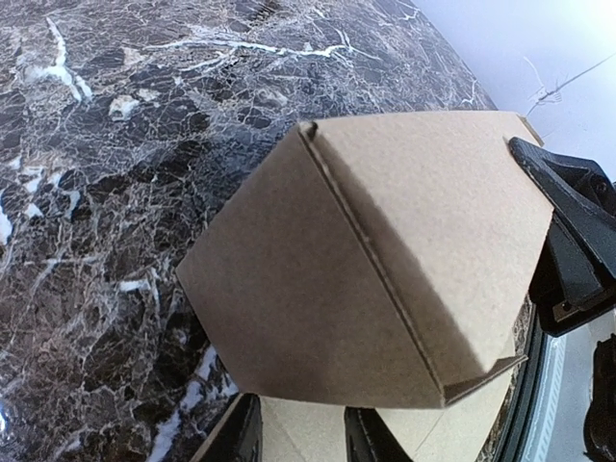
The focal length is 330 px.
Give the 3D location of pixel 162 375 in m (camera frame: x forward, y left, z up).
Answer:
(0.104, 0.049, -0.051)

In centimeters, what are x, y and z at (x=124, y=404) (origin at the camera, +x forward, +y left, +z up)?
(9.2, 6.0, -5.9)

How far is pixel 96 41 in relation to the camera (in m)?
0.13

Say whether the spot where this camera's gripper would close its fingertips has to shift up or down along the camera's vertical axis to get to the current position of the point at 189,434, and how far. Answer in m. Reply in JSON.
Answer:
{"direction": "down", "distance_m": 0.019}

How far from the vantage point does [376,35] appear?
0.32 metres

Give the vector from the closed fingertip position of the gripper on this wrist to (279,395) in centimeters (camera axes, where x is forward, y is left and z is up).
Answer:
(0.2, 0.9, 0.4)

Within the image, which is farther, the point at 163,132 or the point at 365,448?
the point at 163,132

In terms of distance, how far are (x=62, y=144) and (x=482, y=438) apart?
0.30 metres

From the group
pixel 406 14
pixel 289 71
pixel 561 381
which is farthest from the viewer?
pixel 406 14

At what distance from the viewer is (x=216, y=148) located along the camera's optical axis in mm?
150

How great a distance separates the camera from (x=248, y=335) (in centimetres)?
9.2

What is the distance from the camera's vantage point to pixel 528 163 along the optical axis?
4.05 inches

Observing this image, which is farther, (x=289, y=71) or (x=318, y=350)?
(x=289, y=71)

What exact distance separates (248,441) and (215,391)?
46mm

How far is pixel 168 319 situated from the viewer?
0.11m

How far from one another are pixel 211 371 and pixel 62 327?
2.26 inches

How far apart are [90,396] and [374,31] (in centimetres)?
39.6

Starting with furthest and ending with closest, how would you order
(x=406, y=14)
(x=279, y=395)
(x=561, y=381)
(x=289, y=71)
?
(x=406, y=14), (x=561, y=381), (x=289, y=71), (x=279, y=395)

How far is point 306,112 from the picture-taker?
19.6cm

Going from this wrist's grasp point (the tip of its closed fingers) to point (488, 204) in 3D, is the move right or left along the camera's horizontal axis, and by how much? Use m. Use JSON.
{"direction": "right", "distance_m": 0.043}

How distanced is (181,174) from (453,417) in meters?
0.21

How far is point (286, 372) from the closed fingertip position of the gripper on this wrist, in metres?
0.02

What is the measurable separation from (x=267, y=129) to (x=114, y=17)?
0.383 feet

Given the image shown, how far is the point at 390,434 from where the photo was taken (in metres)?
0.07

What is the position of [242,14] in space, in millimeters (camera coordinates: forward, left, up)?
(201, 42, 157)

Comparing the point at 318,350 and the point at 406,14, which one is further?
the point at 406,14

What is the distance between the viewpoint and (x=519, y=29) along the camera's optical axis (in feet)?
1.52
